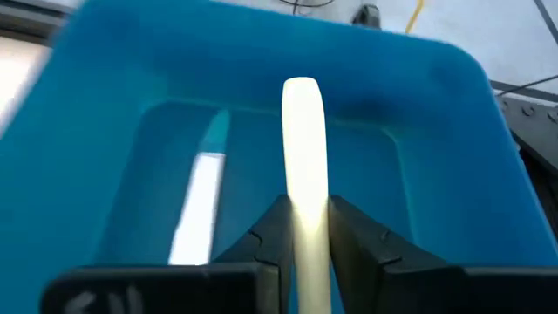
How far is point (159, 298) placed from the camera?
0.116ft

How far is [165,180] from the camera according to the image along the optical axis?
0.156 m

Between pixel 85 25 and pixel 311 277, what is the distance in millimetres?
136

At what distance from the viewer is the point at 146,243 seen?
14.0cm

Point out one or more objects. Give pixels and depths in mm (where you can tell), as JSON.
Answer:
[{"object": "cream-handled knife", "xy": [304, 157]}, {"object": "pale slim utensil", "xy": [197, 209], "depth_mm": 153}]

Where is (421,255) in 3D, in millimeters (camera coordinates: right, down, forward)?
(31, 22, 62)

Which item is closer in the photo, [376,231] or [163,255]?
[376,231]

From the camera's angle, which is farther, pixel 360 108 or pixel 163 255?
pixel 360 108

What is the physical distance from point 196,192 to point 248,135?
0.158 feet

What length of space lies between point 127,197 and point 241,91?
3.52 inches

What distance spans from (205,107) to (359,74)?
9.9cm

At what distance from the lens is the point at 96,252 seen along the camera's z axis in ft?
0.439

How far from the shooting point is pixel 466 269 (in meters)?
0.035

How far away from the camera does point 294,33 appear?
14.8 centimetres

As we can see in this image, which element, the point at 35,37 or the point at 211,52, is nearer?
the point at 211,52

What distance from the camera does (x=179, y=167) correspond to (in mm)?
162

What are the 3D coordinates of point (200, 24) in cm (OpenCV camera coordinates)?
(-4.1, -6.8, 14.3)

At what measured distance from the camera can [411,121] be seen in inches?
7.49
